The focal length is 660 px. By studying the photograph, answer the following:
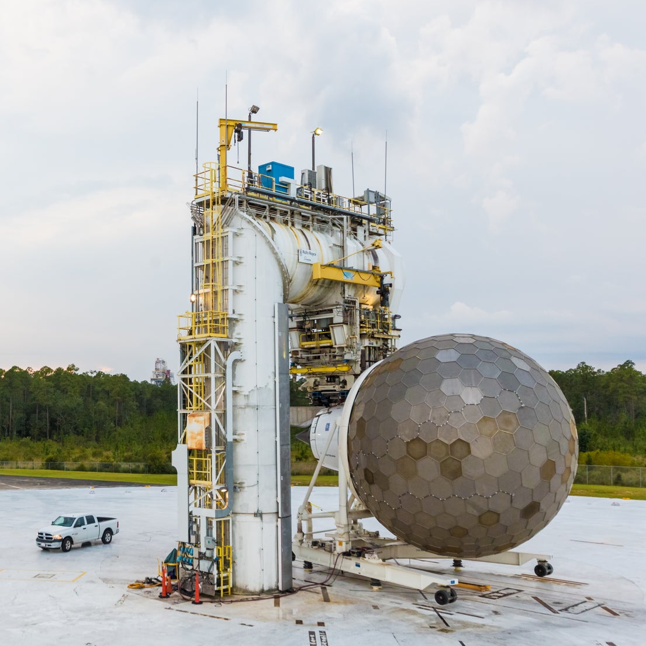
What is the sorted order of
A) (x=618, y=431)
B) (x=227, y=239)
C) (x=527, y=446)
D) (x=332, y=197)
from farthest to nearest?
(x=618, y=431)
(x=332, y=197)
(x=227, y=239)
(x=527, y=446)

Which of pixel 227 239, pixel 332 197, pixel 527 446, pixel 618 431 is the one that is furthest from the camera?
pixel 618 431

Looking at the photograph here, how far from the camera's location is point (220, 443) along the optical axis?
20.9 m

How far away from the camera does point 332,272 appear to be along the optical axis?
23460mm

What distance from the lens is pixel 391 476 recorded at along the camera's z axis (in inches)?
506

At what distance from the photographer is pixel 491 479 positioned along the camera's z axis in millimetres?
12172

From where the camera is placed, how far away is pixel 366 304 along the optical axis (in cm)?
2517

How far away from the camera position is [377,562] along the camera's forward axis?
791 inches

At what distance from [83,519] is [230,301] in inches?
547

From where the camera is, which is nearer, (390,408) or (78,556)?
(390,408)

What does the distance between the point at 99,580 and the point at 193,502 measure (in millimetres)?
4685

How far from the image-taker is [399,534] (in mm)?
13458

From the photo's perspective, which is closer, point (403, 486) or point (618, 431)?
point (403, 486)

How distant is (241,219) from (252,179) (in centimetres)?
206

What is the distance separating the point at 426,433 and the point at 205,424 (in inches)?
388

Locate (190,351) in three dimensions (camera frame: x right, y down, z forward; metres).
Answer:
(-4.36, 0.92, 21.71)

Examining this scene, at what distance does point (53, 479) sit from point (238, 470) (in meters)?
42.4

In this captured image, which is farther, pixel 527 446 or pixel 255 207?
pixel 255 207

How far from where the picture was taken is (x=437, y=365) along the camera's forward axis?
43.2ft

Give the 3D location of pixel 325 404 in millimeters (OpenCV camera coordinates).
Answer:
(109, 3078, 24748)

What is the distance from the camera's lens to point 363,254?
25212 millimetres

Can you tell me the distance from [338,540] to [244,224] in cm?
1075

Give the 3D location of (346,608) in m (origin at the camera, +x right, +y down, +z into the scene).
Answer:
(0.68, 8.34, 18.98)
